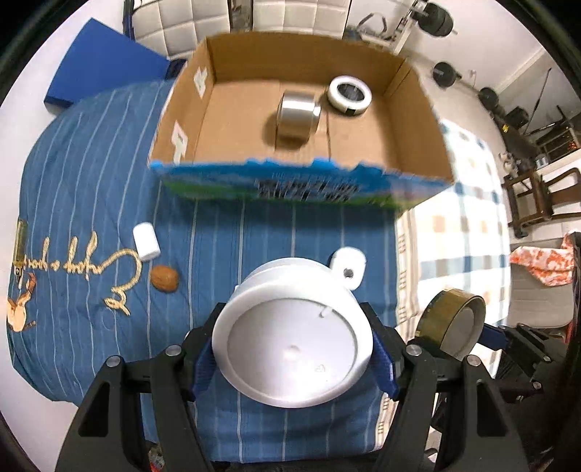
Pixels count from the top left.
shallower of the walnut seen at x=165, y=277 and the point at x=290, y=301:
The point at x=290, y=301.
which farther the white round jar seen at x=292, y=334 vs the open cardboard box seen at x=418, y=119:
The open cardboard box.
the point at x=350, y=124 camera distance:
0.33 m.
the silver metal cylinder seen at x=297, y=116 observed depth:
0.27 m.
depth of the small white cap seen at x=146, y=240:
0.26 m.
the silver metal cylinder seen at x=297, y=116 to the white round jar seen at x=292, y=334 dist:
0.28 m.
the point at x=422, y=200 range from camera:
0.28 m.
the point at x=155, y=191 depth (from camera):
0.28 m.
